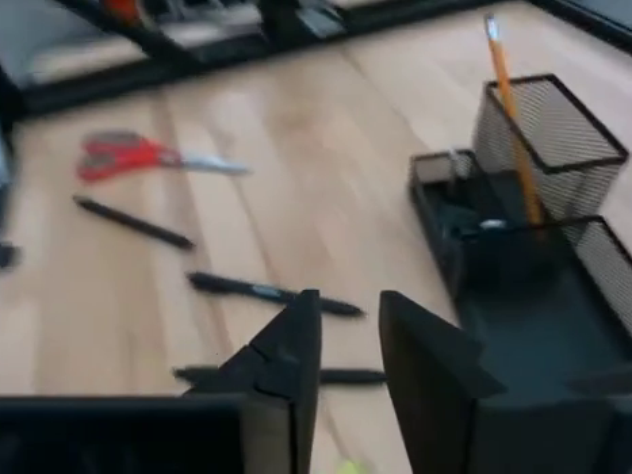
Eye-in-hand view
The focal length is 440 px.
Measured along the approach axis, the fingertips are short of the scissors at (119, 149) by 37 centimeters.
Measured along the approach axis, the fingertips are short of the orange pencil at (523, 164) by 19 centimeters.
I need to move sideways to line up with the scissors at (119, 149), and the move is 21 centimeters to the left.
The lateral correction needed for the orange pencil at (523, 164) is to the right.
